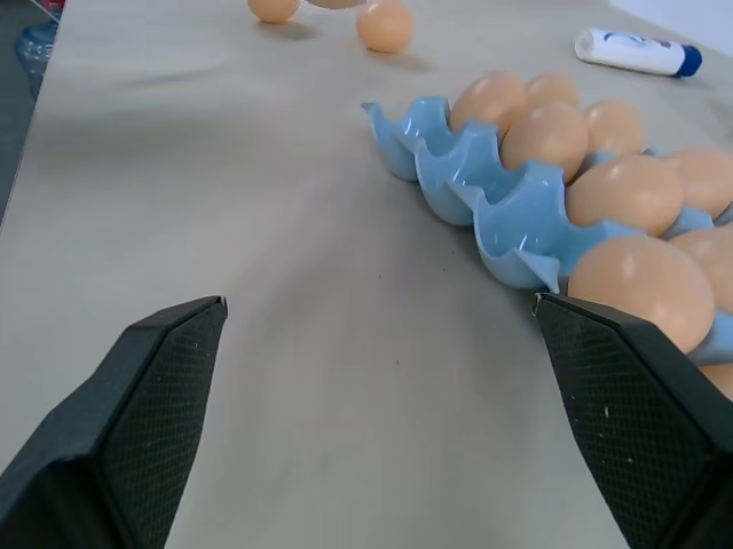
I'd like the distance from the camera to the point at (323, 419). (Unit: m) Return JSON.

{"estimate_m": 0.144}

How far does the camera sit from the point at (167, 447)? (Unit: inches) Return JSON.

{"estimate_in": 2.8}

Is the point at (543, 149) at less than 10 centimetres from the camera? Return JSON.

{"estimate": false}

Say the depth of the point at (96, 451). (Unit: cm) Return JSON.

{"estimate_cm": 5.4}

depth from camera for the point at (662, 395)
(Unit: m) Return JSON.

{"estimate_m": 0.062}

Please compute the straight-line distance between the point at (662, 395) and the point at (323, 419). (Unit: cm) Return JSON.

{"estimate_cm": 10.2}

